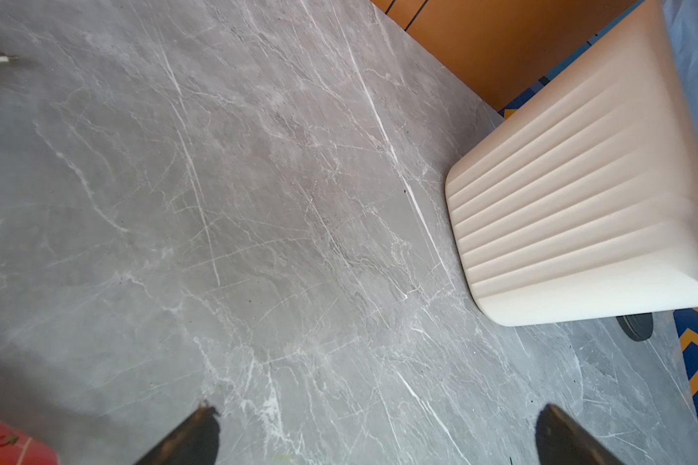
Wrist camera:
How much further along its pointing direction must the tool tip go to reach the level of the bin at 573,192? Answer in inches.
7.5 inches
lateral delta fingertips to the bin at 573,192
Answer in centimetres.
16.0 centimetres right
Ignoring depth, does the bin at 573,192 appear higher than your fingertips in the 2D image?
yes
